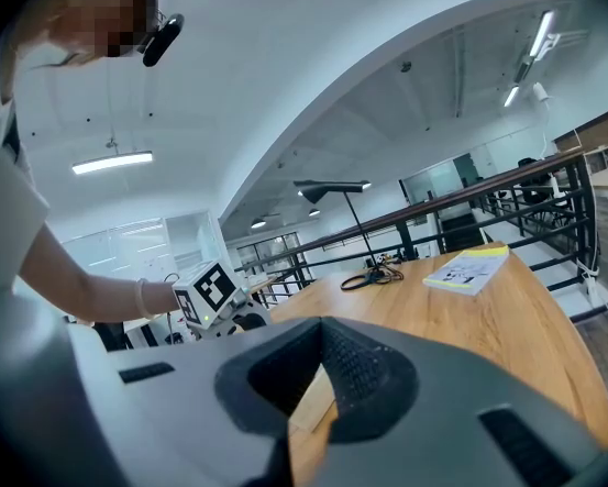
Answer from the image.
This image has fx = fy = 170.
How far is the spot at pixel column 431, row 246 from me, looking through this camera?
Looks like 11.7 feet.
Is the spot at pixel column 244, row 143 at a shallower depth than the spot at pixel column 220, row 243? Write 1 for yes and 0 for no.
1
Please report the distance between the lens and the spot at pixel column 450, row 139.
Depth: 11.5 feet.
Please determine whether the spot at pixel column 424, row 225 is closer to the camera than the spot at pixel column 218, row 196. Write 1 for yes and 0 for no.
0
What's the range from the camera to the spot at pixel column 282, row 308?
About 2.6 feet.
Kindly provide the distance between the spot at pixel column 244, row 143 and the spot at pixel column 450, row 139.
Close to 19.5 feet.
